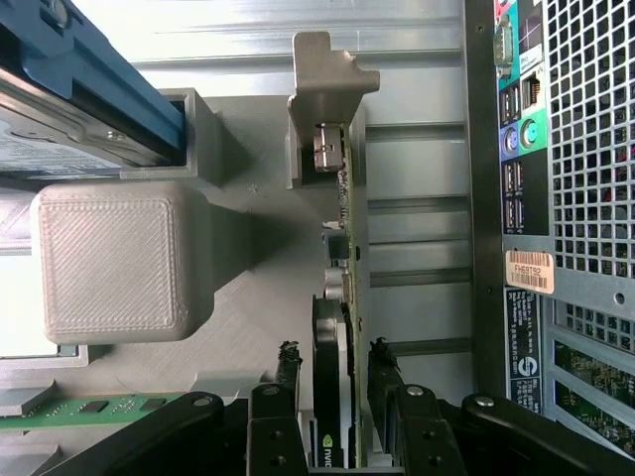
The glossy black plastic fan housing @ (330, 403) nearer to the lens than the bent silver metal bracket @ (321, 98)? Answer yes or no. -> No
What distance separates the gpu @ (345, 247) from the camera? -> Around 13.7 cm
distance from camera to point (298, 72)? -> Around 8.6 cm
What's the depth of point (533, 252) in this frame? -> Around 17.4 cm
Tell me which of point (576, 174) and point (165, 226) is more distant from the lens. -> Point (576, 174)
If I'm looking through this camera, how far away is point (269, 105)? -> Around 20.7 cm
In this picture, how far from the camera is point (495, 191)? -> Around 19.8 cm
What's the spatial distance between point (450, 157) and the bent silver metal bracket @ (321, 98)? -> Around 14.2 cm
